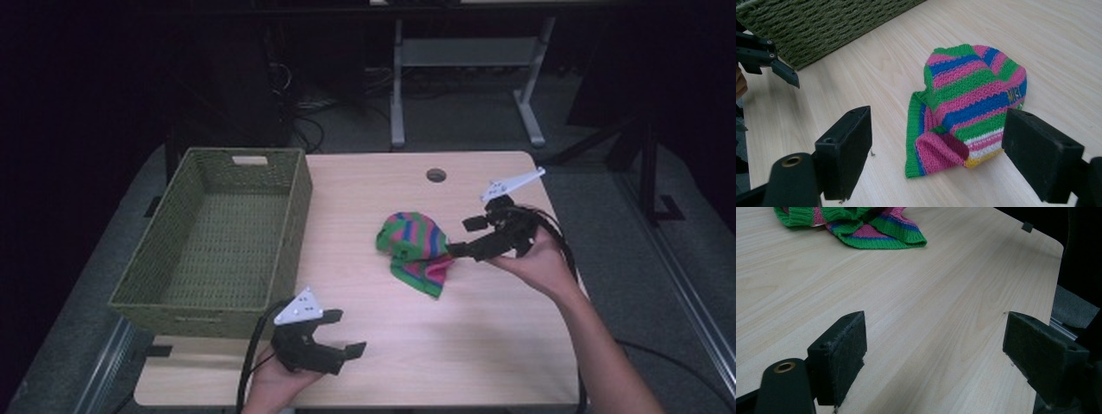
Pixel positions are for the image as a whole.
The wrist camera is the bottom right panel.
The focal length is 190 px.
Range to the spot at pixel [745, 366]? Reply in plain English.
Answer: Looks like 0.123 metres.
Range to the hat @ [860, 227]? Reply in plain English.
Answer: Looks like 0.244 metres.
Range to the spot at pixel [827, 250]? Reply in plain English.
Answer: Looks like 0.209 metres.
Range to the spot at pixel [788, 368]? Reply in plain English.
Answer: Looks like 0.062 metres.
